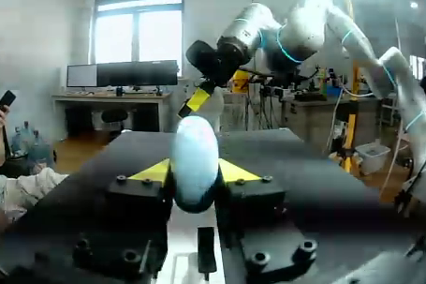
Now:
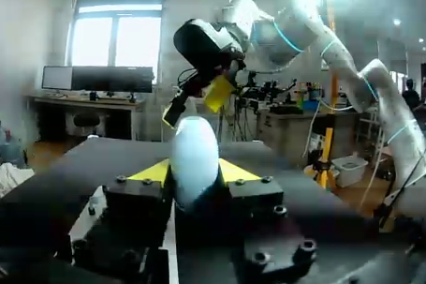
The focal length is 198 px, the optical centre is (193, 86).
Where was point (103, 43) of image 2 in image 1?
[125, 39]
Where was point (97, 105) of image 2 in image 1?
[124, 100]
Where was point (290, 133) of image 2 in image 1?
[315, 119]
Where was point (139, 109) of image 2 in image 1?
[166, 101]
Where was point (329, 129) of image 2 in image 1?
[352, 116]
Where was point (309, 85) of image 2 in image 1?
[331, 72]
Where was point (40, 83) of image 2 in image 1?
[65, 83]
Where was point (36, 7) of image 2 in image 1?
[55, 9]
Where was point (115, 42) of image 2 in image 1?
[138, 37]
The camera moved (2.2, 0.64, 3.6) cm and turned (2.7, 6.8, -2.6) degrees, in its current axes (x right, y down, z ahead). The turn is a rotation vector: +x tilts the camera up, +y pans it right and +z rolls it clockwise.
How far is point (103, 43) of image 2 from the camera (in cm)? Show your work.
In image 1: (125, 39)
Lens distortion: too large to triangulate
Estimated depth ≈ 280.2 cm
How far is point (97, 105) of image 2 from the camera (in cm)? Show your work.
In image 1: (124, 100)
Lens distortion: too large to triangulate
Estimated depth ≈ 200.7 cm
